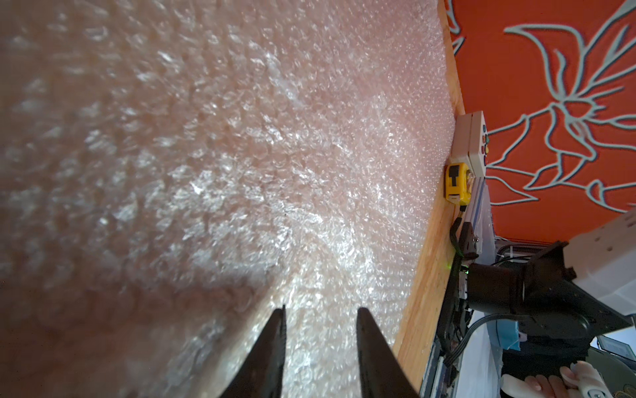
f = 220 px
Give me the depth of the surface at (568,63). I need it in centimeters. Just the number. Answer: 37.1
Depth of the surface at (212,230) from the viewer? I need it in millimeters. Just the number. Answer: 92
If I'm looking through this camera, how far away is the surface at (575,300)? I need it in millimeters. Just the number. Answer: 250
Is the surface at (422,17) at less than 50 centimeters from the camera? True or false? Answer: true
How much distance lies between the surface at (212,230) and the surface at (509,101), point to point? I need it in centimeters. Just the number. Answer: 57.8
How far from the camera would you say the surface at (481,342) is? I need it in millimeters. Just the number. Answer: 443
